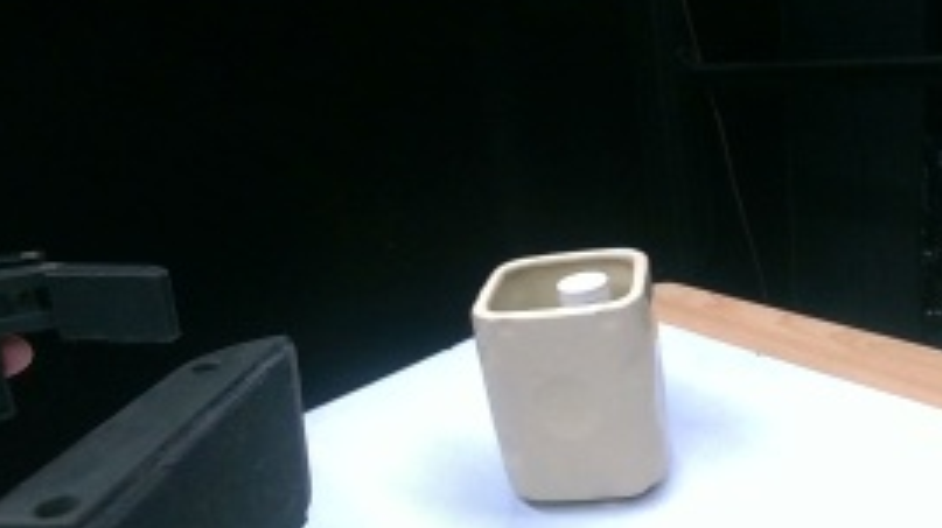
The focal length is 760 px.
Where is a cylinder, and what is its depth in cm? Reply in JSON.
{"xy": [583, 284], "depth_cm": 38.6}
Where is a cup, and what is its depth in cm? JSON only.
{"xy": [572, 375], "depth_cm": 35.0}
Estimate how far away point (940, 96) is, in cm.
187.3
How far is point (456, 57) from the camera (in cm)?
127.6
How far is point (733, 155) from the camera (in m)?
1.525
